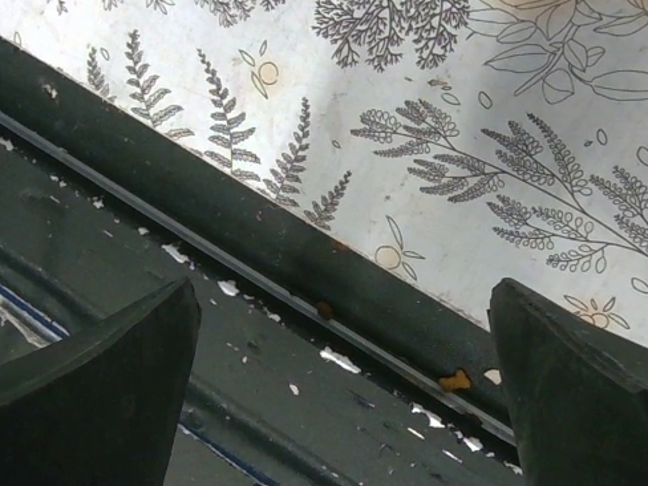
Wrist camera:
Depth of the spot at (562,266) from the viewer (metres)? 0.169 m from the camera.
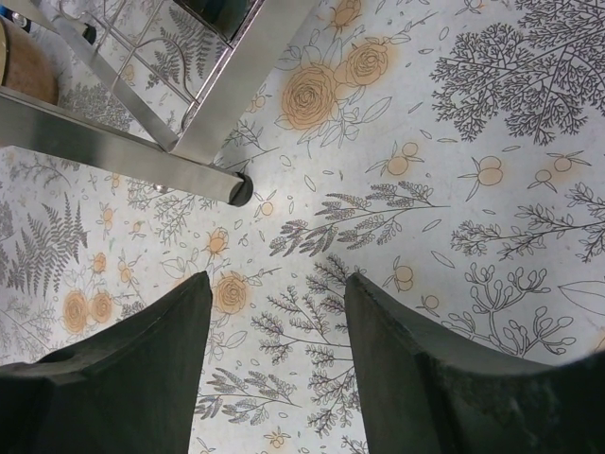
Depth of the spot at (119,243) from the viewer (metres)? 0.345 m from the camera.
